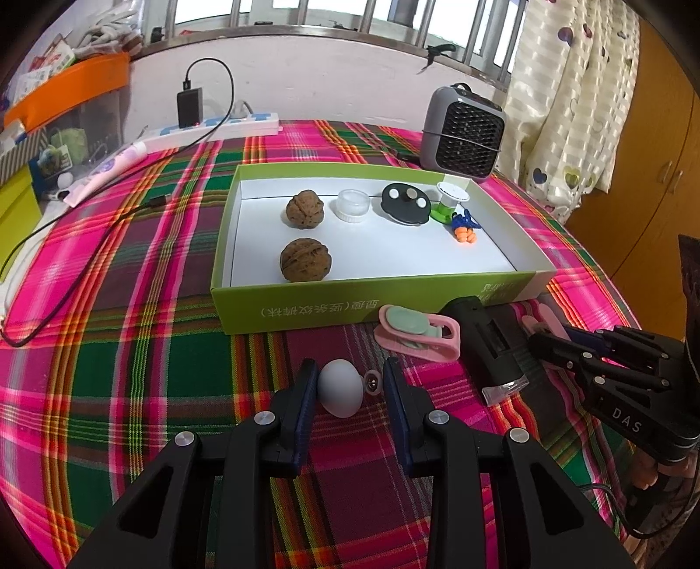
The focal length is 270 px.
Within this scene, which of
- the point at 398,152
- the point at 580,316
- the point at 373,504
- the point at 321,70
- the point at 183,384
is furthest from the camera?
the point at 321,70

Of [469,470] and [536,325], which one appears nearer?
[469,470]

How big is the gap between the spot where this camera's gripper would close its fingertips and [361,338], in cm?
2.1

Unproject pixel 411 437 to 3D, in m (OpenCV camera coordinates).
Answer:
(0.018, 0.041, 0.070)

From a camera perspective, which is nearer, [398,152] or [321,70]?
[398,152]

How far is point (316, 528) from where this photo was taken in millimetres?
80

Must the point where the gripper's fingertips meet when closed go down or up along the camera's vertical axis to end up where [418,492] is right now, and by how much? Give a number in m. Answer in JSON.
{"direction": "down", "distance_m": 0.053}

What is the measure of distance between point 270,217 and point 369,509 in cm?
20.6

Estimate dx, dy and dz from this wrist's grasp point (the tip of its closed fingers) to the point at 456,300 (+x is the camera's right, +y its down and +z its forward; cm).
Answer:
(6.4, -3.3, 2.3)

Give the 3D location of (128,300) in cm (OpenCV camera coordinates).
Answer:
(-14.6, 0.2, 13.4)

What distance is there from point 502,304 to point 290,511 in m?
0.190

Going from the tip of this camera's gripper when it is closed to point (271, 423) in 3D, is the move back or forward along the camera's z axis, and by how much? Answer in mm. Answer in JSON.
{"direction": "back", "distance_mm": 57}

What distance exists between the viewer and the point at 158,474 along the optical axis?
0.046 meters

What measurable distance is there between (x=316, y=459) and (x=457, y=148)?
0.361 metres

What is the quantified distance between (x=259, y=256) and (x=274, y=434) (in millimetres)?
129

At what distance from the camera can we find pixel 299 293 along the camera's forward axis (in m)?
0.118

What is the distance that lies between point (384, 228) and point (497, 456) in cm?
19.0

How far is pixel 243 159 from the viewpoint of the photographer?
281 millimetres

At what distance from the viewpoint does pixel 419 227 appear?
9.04 inches

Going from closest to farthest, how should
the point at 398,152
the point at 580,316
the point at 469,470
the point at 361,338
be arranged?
the point at 469,470 → the point at 361,338 → the point at 580,316 → the point at 398,152

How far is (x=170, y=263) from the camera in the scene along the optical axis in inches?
6.26

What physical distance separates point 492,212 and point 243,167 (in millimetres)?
237

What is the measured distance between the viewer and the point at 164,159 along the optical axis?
10.93 inches

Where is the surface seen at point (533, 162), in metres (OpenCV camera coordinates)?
(0.532, -0.391, 0.575)

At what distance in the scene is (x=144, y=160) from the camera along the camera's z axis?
0.277m

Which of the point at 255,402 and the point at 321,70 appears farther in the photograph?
the point at 321,70

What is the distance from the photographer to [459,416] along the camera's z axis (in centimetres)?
12.3
